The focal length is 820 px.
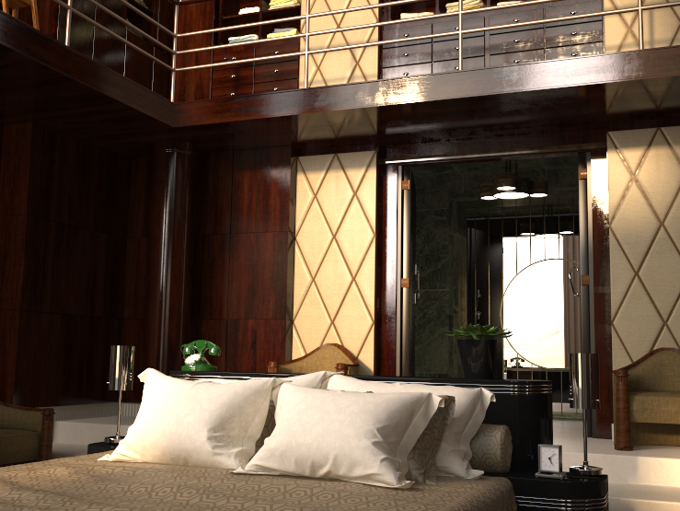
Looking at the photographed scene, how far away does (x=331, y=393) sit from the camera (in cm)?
243

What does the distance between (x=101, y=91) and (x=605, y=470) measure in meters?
3.40

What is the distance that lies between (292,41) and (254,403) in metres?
4.02

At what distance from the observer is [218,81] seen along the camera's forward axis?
20.3 feet

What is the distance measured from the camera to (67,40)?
4.45 meters

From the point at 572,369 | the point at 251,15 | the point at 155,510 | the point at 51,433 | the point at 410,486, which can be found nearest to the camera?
the point at 155,510

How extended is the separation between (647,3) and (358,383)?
349cm

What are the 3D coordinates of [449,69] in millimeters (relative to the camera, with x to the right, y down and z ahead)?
(741, -1259, 5525)

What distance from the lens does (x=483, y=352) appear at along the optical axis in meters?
2.98

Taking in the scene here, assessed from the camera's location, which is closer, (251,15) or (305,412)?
(305,412)

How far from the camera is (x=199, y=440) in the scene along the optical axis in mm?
2448

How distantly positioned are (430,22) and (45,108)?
2.61 m

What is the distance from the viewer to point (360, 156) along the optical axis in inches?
221

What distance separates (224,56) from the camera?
6.21 metres

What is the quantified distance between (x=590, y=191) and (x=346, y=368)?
190 cm

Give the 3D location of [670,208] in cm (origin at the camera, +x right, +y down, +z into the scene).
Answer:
(196, -28, 485)

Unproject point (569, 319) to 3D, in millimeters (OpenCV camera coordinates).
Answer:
(1912, 530, 6835)

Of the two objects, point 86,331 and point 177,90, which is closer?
point 86,331

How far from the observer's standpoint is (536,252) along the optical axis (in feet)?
23.0

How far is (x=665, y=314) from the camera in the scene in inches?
188

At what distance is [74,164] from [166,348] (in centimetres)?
142

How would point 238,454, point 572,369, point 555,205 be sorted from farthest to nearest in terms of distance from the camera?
1. point 555,205
2. point 572,369
3. point 238,454

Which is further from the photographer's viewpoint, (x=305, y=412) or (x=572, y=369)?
(x=572, y=369)
